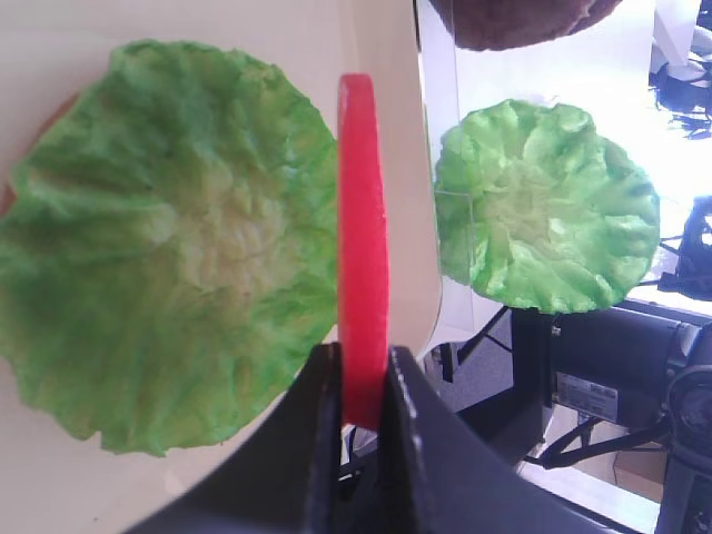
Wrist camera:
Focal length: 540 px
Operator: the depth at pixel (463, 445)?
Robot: 8cm
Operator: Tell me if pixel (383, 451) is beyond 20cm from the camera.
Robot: nope
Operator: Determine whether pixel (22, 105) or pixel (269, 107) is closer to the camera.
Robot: pixel (22, 105)
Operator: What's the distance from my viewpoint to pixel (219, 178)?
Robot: 16cm
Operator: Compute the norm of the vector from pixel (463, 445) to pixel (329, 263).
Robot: 13cm
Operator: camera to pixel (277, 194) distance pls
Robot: 18cm
